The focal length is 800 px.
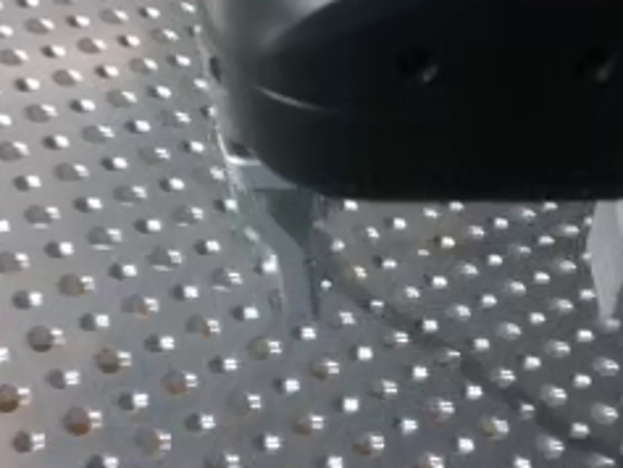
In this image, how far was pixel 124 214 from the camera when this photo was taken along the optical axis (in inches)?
10.82

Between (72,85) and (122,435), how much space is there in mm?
136

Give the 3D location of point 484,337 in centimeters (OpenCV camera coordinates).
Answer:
(6.2, 3.7, 27.8)

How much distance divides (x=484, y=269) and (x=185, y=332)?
0.114 m

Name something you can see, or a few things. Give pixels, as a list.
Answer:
- black housing (492, 53)

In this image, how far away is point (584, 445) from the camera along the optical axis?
0.261m

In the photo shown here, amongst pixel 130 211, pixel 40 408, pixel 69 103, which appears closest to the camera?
pixel 40 408

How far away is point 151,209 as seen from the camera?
0.913 feet

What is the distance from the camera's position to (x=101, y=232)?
270mm

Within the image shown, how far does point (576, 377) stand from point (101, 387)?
161 mm

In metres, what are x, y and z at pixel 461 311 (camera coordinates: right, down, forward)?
(0.054, 0.028, 0.285)

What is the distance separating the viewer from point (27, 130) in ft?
0.938

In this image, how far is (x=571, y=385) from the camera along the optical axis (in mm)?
275

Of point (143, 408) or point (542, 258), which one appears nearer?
point (143, 408)

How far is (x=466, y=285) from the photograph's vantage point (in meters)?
0.290

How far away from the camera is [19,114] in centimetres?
28.9

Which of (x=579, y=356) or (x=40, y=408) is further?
(x=579, y=356)

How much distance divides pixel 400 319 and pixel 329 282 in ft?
0.091
